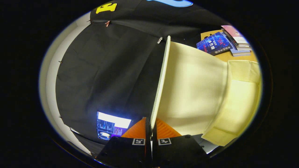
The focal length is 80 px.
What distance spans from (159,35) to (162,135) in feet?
3.206

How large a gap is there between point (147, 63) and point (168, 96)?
0.643 m

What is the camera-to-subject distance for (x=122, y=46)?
63.0 centimetres

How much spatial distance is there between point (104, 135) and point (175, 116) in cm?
95.4

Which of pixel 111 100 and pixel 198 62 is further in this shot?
pixel 111 100

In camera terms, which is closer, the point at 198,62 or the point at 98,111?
the point at 198,62

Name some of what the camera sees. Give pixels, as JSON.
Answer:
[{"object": "pale plain wall", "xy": [50, 76]}]

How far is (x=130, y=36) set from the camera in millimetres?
626

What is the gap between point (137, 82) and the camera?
2.394ft

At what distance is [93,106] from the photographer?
63.0cm

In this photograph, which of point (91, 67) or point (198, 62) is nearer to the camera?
point (198, 62)

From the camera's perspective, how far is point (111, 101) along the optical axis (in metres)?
0.682

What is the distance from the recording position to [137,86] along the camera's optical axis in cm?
73.6

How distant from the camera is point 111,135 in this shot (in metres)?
0.621

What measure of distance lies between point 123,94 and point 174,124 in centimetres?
63.7

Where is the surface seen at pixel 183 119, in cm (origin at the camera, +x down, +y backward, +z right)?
(9.2, -16.5, 8.0)

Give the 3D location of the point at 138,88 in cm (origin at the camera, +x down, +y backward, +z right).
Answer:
(1.5, -74.3, -12.9)

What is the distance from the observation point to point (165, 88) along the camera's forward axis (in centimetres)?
16.0
